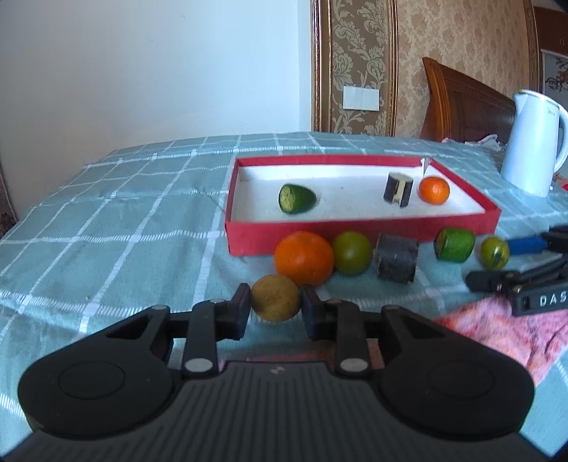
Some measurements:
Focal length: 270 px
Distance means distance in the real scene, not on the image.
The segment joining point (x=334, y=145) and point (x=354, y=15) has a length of 626 millimetres.
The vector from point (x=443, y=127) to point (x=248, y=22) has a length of 928 millimetres.
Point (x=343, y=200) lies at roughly 313 millimetres from the camera.
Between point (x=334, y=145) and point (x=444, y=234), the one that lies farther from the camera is point (x=334, y=145).
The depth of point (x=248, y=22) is 702 millimetres.
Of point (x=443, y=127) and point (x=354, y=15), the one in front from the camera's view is point (x=354, y=15).
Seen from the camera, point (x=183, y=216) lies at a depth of 288 millimetres.
